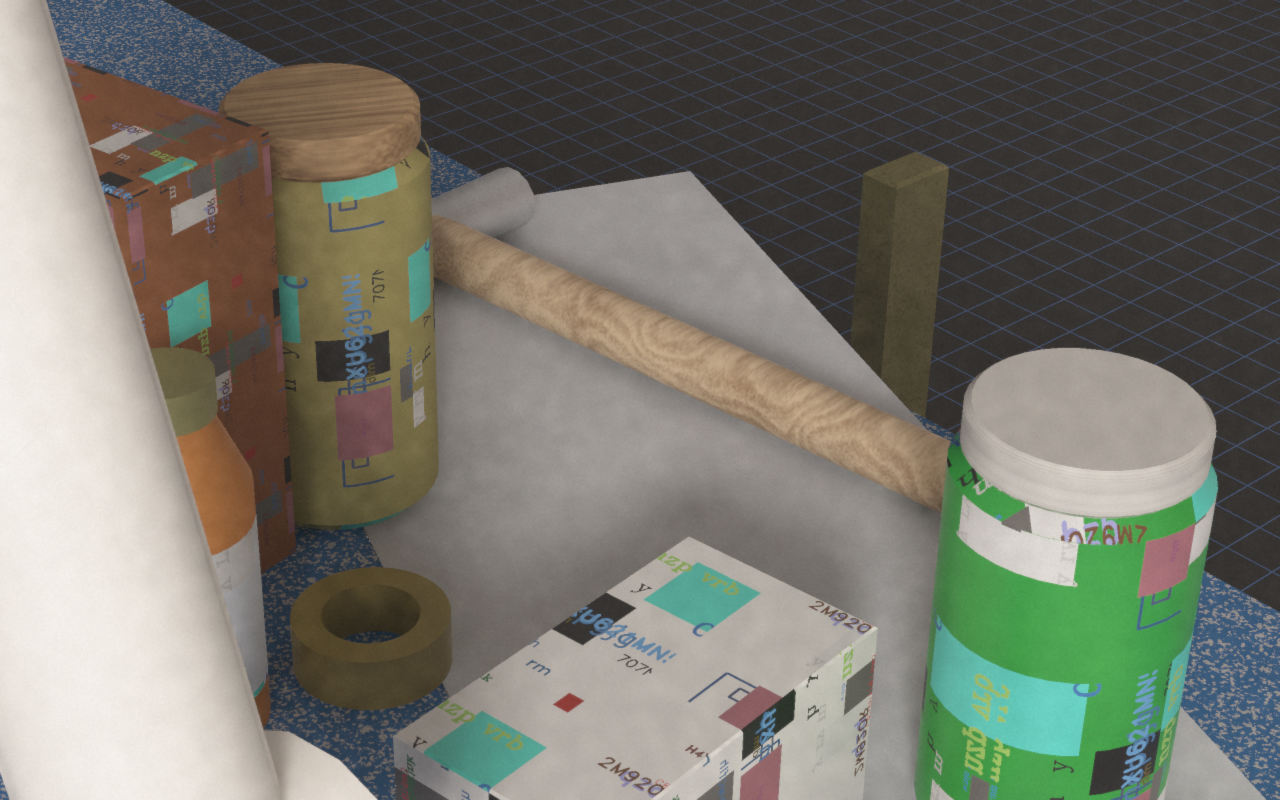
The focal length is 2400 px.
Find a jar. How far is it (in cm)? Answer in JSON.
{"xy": [351, 286], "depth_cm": 79.2}
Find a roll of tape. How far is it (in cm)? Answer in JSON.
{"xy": [371, 664], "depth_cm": 75.2}
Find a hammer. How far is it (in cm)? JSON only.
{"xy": [672, 344], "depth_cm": 91.9}
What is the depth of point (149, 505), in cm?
42.2
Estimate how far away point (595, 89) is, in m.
3.397
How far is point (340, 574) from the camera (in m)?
0.792
